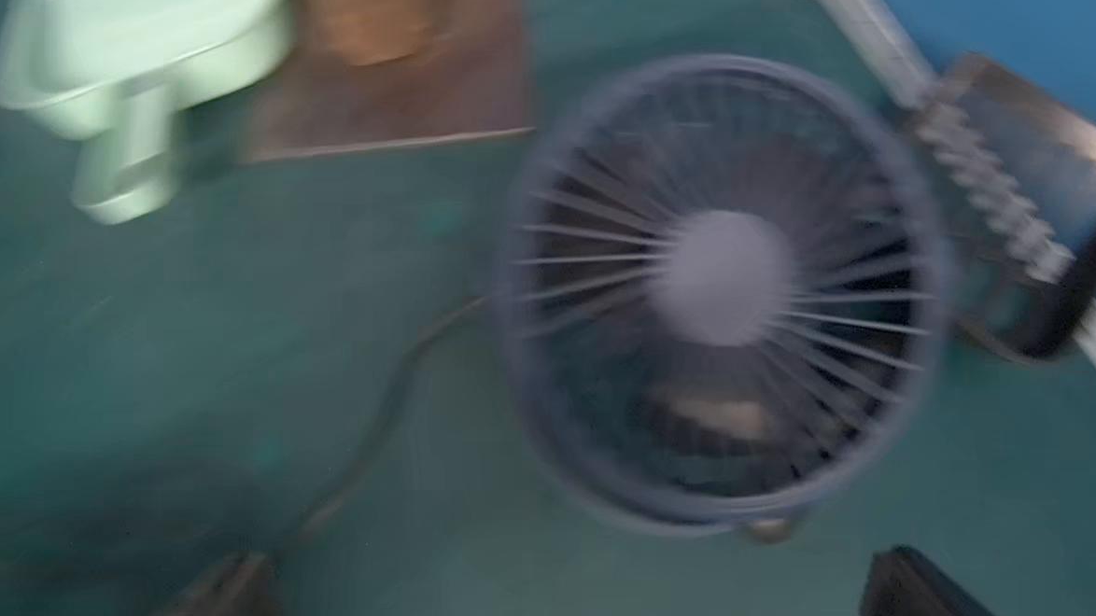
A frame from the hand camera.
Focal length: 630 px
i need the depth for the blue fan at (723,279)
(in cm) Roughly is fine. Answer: The camera is 19 cm from the blue fan at (723,279).
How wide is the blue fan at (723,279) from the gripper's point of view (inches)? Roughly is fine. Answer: Somewhere near 5 in.
